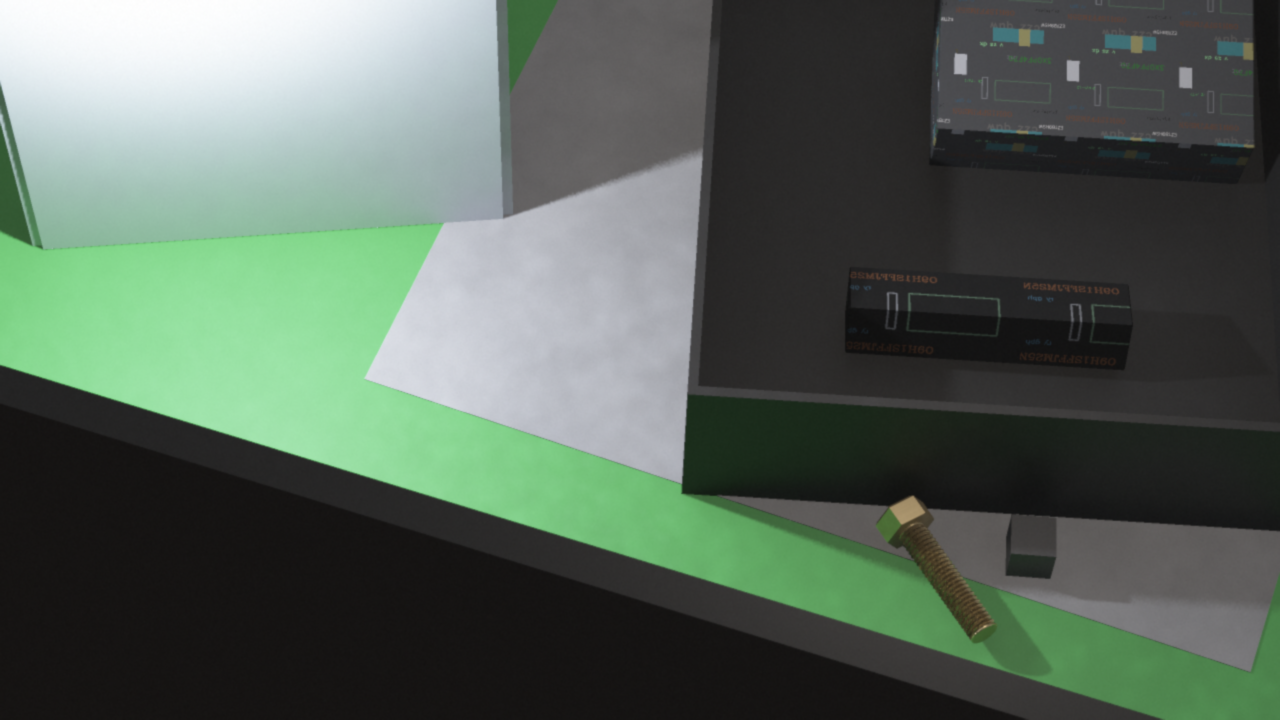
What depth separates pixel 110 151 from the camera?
1.951 m

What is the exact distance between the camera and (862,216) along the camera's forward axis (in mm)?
2059

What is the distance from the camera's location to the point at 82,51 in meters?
1.864

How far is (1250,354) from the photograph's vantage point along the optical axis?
6.567ft

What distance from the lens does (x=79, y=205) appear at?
78.58 inches

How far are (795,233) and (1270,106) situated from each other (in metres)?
0.347

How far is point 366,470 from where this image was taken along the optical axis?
1942mm

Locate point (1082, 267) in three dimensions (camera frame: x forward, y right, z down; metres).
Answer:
(2.039, 0.303, -0.063)

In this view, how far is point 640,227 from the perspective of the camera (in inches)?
80.82

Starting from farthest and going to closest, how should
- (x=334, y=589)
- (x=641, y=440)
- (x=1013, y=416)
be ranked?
(x=641, y=440), (x=1013, y=416), (x=334, y=589)

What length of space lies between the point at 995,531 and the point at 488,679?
546 millimetres

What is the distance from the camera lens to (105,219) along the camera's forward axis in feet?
6.600

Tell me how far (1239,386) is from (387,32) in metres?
0.613

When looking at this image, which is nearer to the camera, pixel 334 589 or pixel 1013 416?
pixel 334 589

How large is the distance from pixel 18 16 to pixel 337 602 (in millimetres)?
549

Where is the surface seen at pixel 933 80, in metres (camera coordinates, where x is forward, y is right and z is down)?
(2.092, 0.206, -0.197)

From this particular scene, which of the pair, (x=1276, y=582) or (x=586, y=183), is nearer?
(x=1276, y=582)

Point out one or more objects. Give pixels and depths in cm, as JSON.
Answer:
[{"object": "bolt", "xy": [935, 565], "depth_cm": 188.3}, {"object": "cube", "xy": [1031, 546], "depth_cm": 188.5}]
